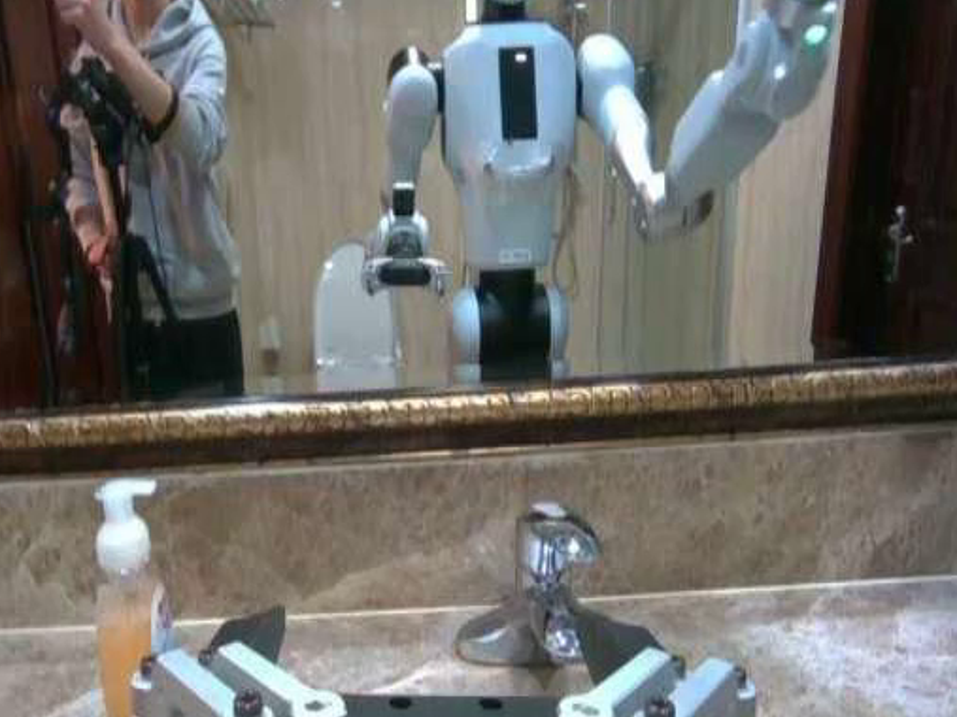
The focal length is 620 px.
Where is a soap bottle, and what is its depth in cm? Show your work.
Location: (134, 623)
Opposite edges: (97, 607), (168, 607)
Apparent size = 168 − 97 = 71 px
Real size ≈ 4.6 cm
Distance from the camera = focal length × real size / apparent size = 620 × 4.6 / 71 = 40.2 cm
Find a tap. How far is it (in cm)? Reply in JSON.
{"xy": [529, 629], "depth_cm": 44.0}
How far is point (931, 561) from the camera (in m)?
0.519
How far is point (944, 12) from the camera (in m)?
1.084
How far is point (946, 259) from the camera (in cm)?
109.9
